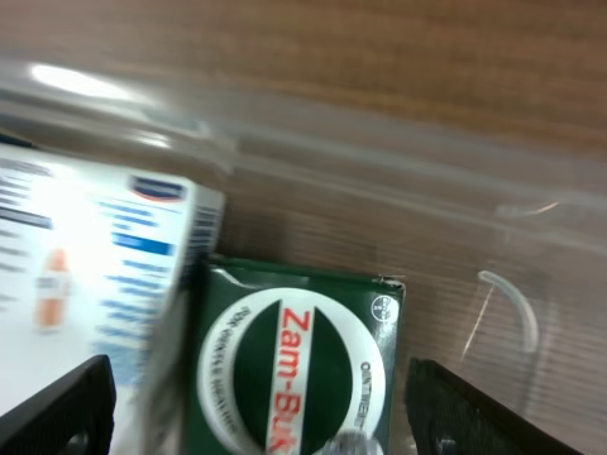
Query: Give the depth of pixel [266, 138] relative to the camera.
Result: 15.6 centimeters
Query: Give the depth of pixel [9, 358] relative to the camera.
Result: 11.4 centimeters
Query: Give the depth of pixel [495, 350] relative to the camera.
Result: 14.8 centimeters
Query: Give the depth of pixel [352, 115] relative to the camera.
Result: 15.4 centimeters
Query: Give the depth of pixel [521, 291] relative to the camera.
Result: 14.8 centimeters
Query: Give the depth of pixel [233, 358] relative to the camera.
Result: 12.2 centimeters
